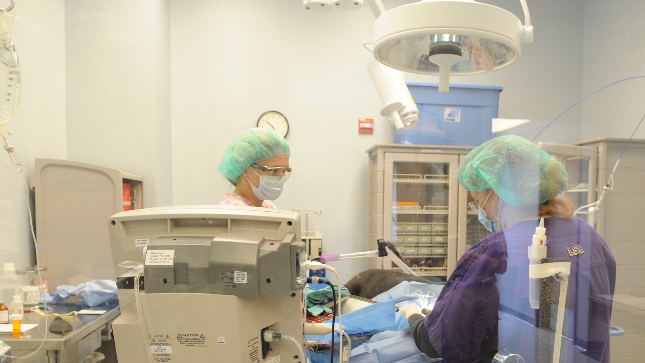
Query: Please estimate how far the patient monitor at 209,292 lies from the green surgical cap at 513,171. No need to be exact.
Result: 0.9 m
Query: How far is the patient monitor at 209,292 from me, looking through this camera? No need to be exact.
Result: 1.1 m
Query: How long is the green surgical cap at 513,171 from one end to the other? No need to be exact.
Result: 0.3 m
